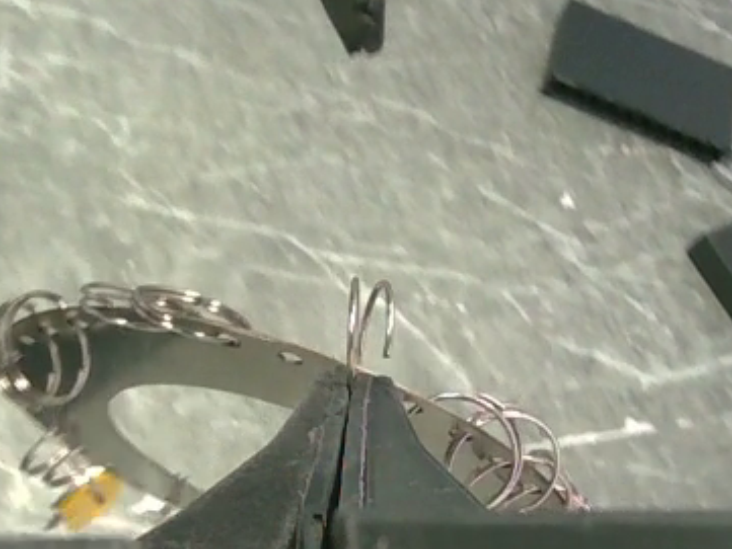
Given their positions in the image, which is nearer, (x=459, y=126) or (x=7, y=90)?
(x=7, y=90)

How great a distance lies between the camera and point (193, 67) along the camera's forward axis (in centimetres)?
62.6

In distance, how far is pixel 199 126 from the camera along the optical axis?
1.969 feet

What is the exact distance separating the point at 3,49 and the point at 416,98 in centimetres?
29.0

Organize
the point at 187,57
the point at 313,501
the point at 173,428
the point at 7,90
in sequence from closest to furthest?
1. the point at 313,501
2. the point at 173,428
3. the point at 7,90
4. the point at 187,57

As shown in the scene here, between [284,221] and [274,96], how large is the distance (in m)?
0.108

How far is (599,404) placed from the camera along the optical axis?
0.565 m

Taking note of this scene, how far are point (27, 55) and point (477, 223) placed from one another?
0.325 meters

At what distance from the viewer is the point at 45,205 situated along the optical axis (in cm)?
54.0

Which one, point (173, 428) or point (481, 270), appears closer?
point (173, 428)

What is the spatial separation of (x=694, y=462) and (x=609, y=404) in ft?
0.216

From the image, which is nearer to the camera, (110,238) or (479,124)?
(110,238)

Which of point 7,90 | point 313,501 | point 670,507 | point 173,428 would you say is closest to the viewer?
point 313,501

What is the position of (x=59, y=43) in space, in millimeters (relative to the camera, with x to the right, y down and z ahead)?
(-209, -158, 608)

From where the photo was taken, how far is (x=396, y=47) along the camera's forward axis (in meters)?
0.688

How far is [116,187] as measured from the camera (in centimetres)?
56.0

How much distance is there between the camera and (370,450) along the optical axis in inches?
4.14

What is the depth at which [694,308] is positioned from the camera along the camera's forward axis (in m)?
0.627

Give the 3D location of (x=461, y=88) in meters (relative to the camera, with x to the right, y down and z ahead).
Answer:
(0.074, -0.145, 0.683)

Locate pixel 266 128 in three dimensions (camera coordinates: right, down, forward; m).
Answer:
(-0.069, -0.101, 0.613)

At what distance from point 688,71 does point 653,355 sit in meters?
0.270

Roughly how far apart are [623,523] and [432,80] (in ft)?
2.188

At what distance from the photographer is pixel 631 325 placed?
1.985ft
